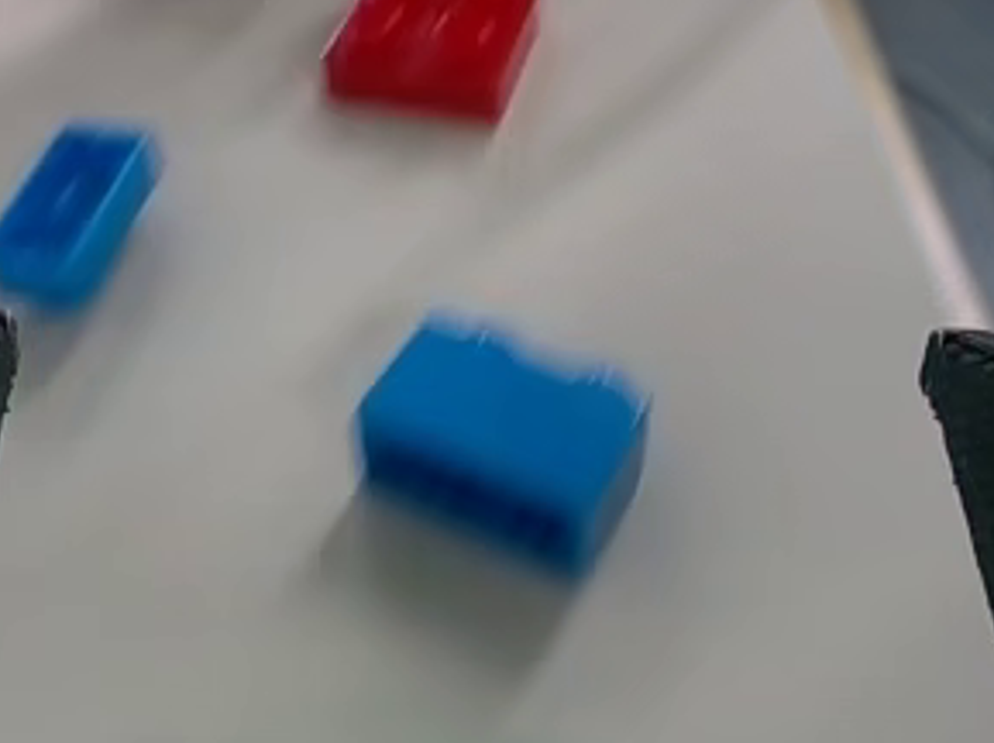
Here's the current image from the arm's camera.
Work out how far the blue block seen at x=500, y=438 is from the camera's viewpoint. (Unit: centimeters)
16.6 cm
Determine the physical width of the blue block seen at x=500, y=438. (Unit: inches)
0.9 in
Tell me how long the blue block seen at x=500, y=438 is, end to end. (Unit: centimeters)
3.5 cm
